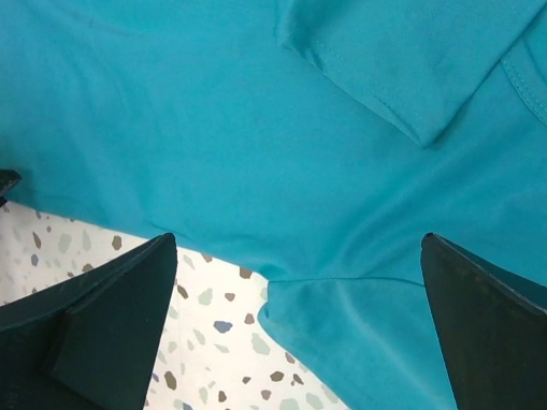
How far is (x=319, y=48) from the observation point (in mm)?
259

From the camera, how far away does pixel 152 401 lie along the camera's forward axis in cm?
43.3

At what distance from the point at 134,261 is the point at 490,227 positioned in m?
0.206

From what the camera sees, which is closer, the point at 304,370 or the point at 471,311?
the point at 471,311

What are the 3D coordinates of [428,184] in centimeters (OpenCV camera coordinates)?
(9.4, -1.3, 25.2)

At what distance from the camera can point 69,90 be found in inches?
15.59

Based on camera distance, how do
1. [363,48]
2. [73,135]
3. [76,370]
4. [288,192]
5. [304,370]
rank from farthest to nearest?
[73,135]
[304,370]
[288,192]
[363,48]
[76,370]

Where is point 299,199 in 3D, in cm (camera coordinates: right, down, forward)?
(1.9, -0.4, 30.0)

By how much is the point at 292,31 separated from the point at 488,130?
128mm

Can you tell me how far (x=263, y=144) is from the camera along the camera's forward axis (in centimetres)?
30.4

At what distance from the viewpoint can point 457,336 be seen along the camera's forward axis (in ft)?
0.370

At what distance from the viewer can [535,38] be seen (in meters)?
0.209

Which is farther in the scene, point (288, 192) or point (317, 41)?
point (288, 192)

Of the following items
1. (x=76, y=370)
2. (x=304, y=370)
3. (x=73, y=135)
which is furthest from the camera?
(x=73, y=135)

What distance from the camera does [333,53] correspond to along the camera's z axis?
0.258m

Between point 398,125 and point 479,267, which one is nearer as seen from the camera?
point 479,267

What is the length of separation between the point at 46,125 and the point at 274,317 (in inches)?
11.57

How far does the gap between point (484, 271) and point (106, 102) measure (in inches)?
13.92

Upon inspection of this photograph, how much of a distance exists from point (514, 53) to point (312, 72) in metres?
0.120

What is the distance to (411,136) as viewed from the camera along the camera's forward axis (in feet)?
0.805

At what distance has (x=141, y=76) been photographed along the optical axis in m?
0.348

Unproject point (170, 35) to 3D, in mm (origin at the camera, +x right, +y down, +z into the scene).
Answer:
(-79, -130, 325)

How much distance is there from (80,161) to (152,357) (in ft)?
1.074
